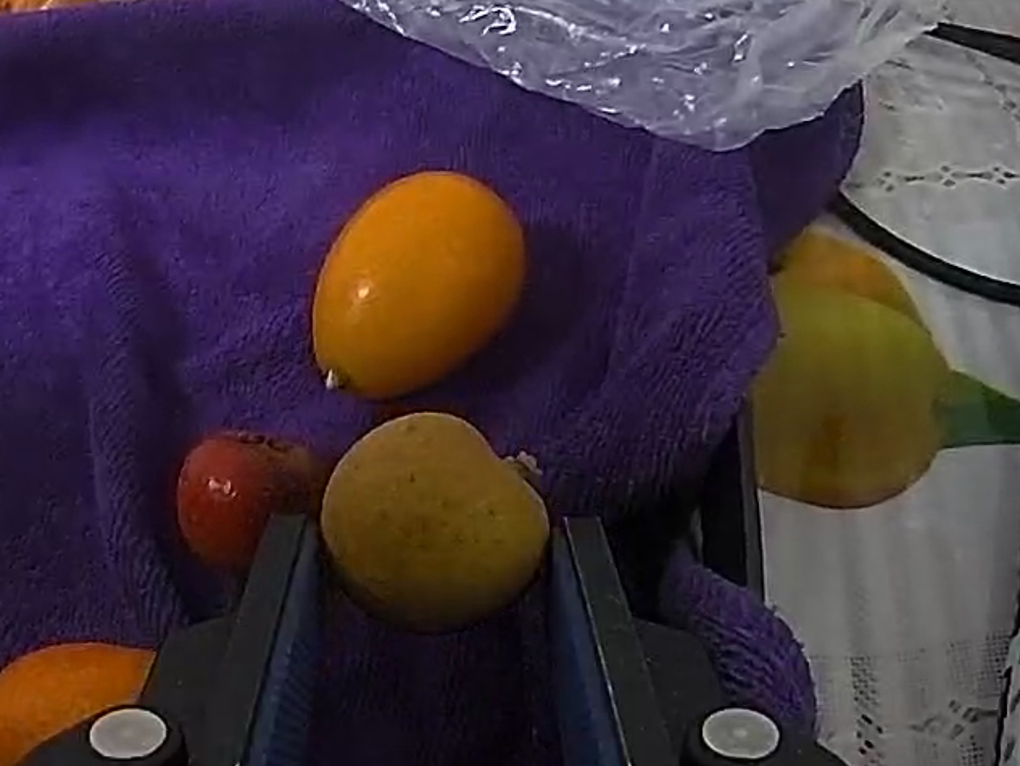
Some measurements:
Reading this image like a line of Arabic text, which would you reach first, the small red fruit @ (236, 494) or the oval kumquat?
The oval kumquat.
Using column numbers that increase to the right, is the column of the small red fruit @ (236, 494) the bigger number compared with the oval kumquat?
No.
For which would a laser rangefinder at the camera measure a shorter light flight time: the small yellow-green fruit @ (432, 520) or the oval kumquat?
The small yellow-green fruit.
